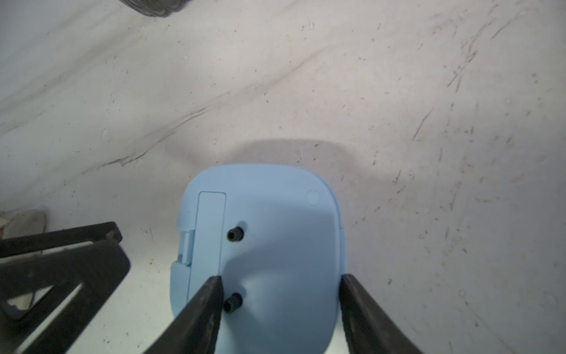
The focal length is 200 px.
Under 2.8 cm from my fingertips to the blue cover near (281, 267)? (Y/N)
Y.

